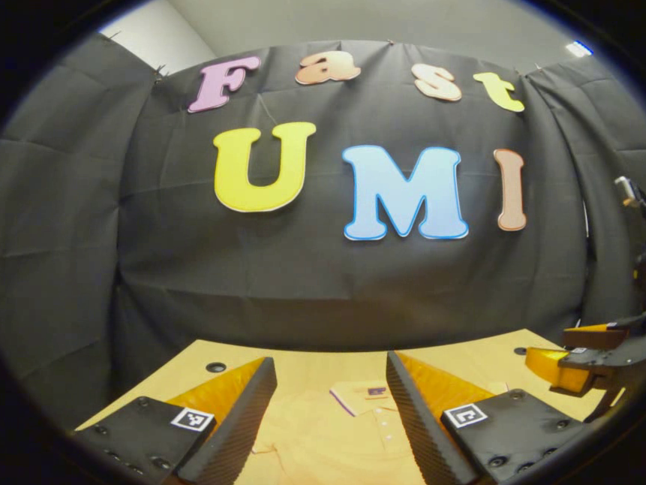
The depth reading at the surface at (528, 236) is 65.8 cm.
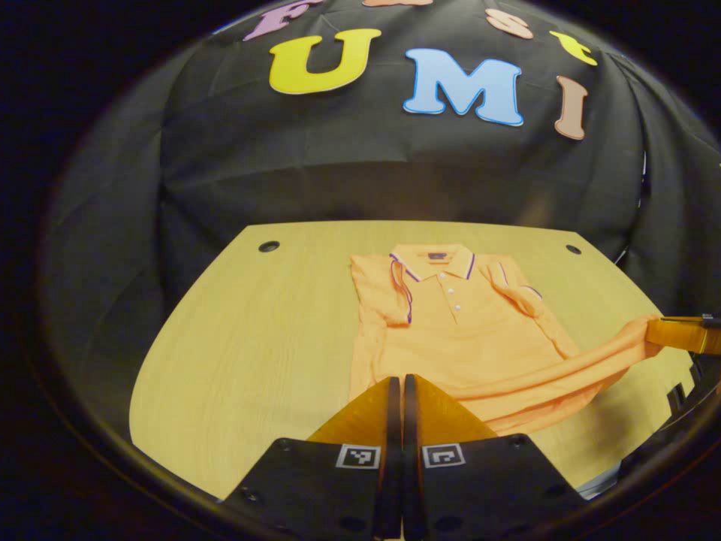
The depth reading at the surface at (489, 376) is 26.0 cm.
